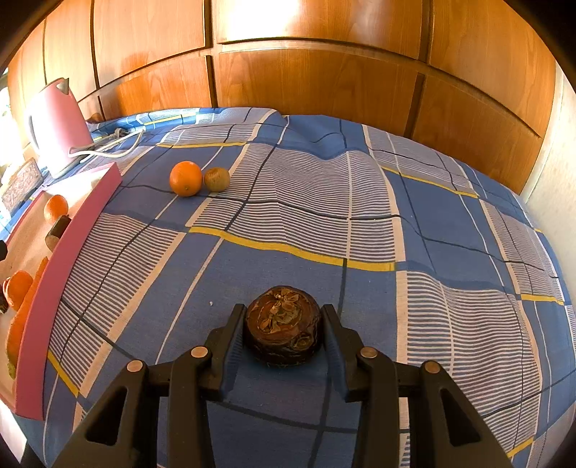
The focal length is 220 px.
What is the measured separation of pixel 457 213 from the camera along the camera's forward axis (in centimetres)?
19.7

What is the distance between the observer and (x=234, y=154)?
0.258 meters

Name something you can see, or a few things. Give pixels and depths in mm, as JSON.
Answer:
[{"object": "dark round fruit", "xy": [283, 326], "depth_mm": 102}]

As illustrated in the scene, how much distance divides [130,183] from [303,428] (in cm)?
30.2

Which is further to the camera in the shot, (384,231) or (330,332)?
(384,231)

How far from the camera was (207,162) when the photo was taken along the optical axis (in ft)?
0.821

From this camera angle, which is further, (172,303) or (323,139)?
(323,139)

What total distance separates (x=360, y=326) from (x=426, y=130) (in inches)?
16.03

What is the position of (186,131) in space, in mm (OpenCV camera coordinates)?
(-159, -197, 302)

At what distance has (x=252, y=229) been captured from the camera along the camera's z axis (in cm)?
17.3

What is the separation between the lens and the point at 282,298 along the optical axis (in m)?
0.112

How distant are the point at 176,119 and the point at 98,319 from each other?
442 mm

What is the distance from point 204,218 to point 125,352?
0.125 m

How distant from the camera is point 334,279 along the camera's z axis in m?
0.143

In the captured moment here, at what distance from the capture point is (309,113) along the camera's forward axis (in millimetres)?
355

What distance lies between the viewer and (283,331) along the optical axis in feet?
0.329

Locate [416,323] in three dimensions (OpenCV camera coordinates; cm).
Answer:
(8.4, 4.6, 11.7)

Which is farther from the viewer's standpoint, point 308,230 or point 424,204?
point 424,204
